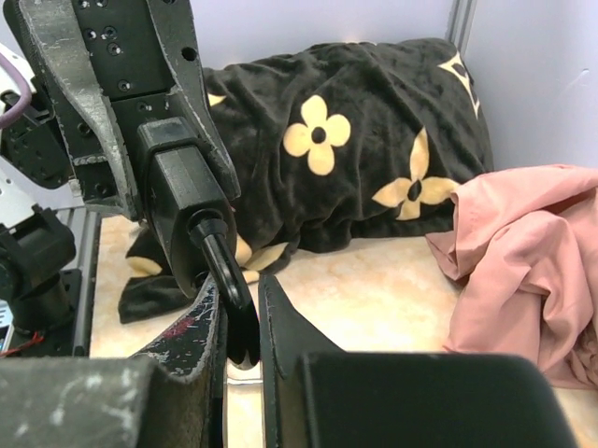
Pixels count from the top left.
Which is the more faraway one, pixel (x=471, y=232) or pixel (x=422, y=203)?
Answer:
Pixel (x=422, y=203) is more distant.
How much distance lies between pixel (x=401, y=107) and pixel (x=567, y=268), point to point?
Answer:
Somewhere around 32.0 cm.
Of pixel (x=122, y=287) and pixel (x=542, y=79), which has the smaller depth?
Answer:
Pixel (x=122, y=287) is in front.
